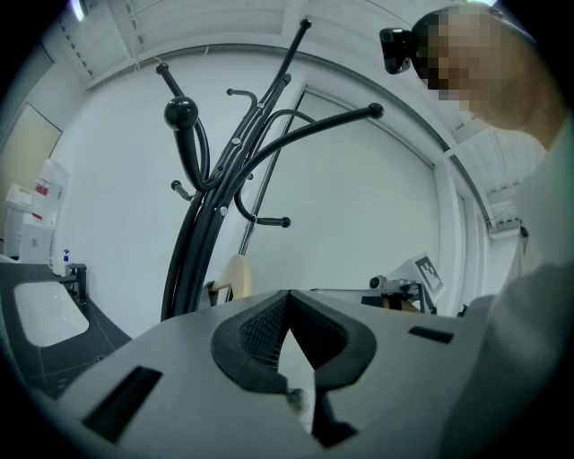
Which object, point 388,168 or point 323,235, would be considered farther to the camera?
point 388,168

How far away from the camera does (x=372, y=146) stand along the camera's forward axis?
840 mm

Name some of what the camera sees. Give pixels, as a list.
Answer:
- hanger (236, 274)

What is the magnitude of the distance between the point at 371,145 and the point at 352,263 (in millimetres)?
882

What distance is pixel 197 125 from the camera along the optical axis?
0.476 feet

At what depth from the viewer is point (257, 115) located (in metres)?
0.187

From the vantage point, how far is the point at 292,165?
0.695 metres

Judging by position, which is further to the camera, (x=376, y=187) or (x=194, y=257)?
(x=376, y=187)

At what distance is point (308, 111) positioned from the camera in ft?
2.592

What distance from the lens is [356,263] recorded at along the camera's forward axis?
0.674m

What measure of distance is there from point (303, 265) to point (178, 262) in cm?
54.5

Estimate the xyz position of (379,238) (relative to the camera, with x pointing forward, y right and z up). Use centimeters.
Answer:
(72.4, 55.4, -6.6)

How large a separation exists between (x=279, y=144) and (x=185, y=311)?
247 mm

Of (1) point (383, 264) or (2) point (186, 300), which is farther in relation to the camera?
(1) point (383, 264)

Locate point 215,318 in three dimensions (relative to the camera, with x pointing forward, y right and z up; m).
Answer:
(0.063, -0.041, -0.051)

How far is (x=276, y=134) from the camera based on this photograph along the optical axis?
0.533 m

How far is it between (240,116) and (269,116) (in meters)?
0.429

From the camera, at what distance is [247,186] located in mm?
433
